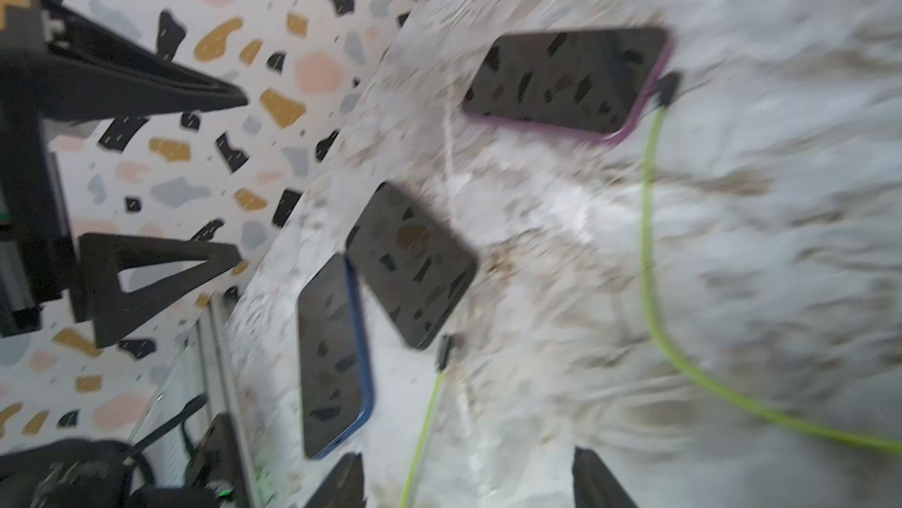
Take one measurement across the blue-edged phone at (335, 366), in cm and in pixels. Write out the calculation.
Real size ≈ 14.7 cm
Endpoints: (330, 258), (339, 443)
Size in the image = √((339 - 330)² + (443 - 258)²) = 185 px
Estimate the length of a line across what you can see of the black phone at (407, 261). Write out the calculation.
Real size ≈ 7.1 cm
Endpoints: (376, 295), (441, 225)
Size in the image = √((441 - 376)² + (295 - 225)²) = 96 px
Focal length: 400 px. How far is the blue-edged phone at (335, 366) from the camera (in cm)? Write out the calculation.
Distance from the camera = focal length × real size / size in the image = 400 × 14.7 / 185 = 31.8 cm
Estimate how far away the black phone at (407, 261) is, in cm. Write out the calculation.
Distance from the camera = focal length × real size / size in the image = 400 × 7.1 / 96 = 29.6 cm
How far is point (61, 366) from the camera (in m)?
0.486
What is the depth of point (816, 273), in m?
0.148
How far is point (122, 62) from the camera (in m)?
0.177
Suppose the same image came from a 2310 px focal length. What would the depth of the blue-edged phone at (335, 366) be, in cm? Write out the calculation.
Distance from the camera = focal length × real size / size in the image = 2310 × 14.7 / 185 = 183.6 cm
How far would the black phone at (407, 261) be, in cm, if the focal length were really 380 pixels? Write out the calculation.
Distance from the camera = focal length × real size / size in the image = 380 × 7.1 / 96 = 28.1 cm
